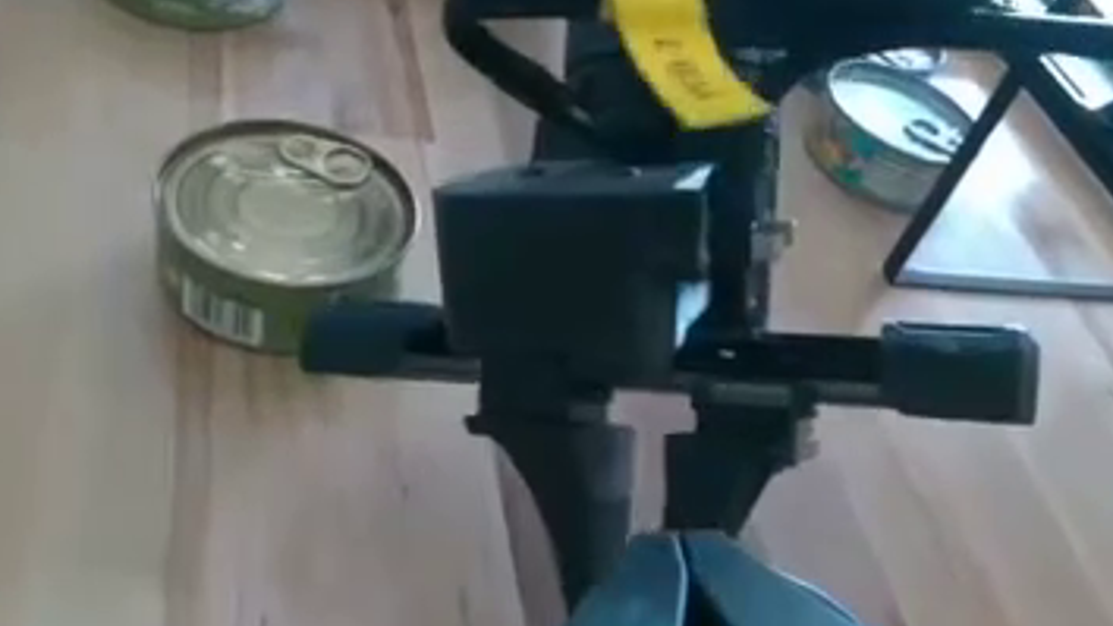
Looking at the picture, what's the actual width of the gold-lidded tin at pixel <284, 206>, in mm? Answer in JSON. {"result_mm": 79}
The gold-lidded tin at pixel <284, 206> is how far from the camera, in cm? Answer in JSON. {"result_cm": 34.4}
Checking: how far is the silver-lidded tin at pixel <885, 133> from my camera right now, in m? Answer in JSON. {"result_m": 0.494}
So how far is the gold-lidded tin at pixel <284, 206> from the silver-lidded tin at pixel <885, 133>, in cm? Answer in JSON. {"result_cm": 29.5}
